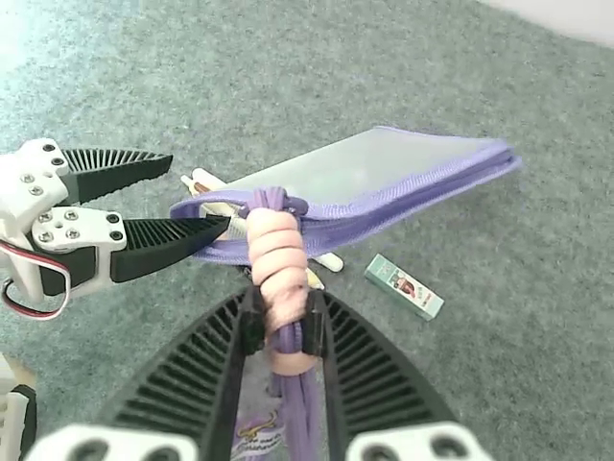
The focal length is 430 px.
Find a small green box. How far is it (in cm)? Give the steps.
Pixel: (382, 273)
Opposite edges: (369, 263), (437, 312)
Span in pixels = sqrt((437 - 369)**2 + (312 - 263)**2) = 84 px
Real span ~ 5.9 cm
Depth = focal length * real span / span in pixels = 430 * 5.9 / 84 = 30.2 cm
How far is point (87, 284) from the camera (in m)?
0.211
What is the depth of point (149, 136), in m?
0.370
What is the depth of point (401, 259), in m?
0.340
